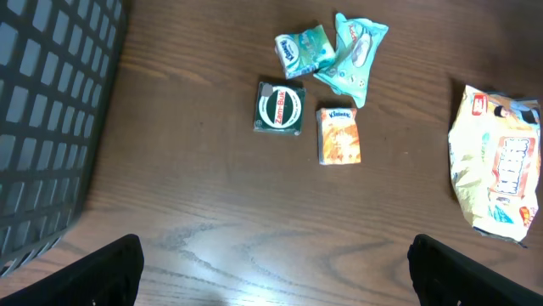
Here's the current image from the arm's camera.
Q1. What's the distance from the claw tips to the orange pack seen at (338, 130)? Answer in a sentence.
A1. I'd put it at 282 mm.

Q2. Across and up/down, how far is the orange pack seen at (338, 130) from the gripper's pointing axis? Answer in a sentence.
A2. The alignment correction needed for the orange pack seen at (338, 130) in the end effector's frame is 83 mm right and 58 mm down.

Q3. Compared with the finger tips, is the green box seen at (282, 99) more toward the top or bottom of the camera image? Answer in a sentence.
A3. The green box seen at (282, 99) is closer to the top edge than the finger tips.

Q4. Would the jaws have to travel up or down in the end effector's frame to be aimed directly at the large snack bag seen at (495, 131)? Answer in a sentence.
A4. For pointing at the large snack bag seen at (495, 131), the required vertical shift in the gripper frame is down.

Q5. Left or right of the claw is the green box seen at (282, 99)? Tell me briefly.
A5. Right.

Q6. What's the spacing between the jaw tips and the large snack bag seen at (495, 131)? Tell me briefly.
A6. About 417 mm from the large snack bag seen at (495, 131).

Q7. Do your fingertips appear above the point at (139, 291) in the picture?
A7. Yes.

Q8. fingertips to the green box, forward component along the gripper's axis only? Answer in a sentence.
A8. The green box is 286 mm ahead.

